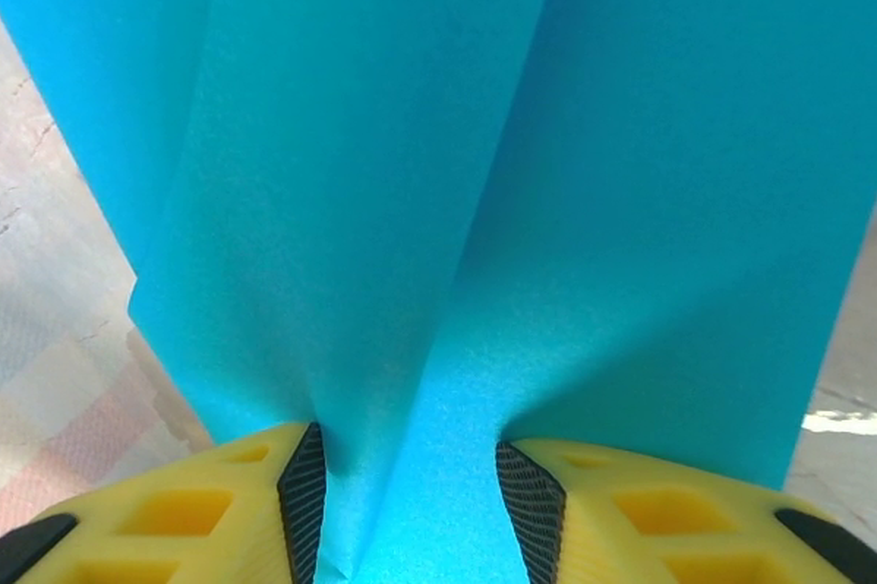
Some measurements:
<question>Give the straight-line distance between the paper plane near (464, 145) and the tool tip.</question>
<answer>2.2 in</answer>
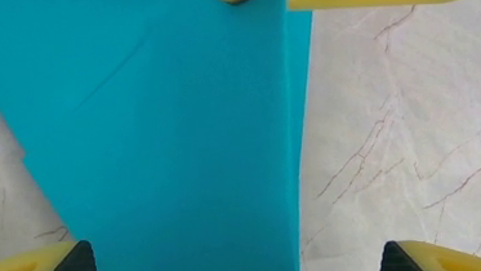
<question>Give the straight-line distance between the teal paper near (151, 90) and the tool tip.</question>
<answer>1.7 in</answer>
